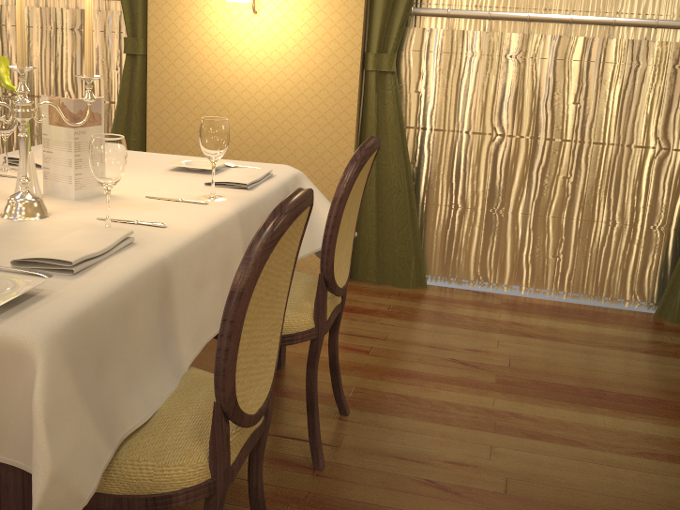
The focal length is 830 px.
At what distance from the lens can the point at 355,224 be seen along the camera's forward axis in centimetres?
259

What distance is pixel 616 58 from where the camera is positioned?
12.6 feet

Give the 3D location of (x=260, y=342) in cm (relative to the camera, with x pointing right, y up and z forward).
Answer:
(-16, -17, 164)

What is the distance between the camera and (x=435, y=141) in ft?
13.4

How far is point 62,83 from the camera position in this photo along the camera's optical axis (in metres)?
4.41

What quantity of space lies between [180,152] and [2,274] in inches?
108

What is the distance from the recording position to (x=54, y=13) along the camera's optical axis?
4.34 metres

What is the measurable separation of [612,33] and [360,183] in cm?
197

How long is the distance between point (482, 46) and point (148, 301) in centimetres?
269

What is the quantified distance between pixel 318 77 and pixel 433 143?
2.15ft

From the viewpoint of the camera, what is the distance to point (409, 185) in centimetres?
406

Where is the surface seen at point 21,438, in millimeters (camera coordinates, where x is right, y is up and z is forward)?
(-532, -306, 1371)

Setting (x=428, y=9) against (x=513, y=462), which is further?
(x=428, y=9)

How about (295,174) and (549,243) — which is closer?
(295,174)

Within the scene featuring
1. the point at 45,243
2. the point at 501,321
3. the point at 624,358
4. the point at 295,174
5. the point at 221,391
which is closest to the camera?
the point at 221,391

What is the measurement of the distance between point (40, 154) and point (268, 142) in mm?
1491

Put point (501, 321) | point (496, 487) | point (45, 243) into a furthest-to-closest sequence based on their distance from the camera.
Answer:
1. point (501, 321)
2. point (496, 487)
3. point (45, 243)

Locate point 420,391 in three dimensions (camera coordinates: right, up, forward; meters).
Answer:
(0.29, -0.49, 3.01)

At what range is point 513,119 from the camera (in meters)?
3.99

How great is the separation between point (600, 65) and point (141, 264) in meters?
2.82

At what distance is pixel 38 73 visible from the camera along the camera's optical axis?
14.5 feet

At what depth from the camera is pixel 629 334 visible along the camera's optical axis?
374 centimetres
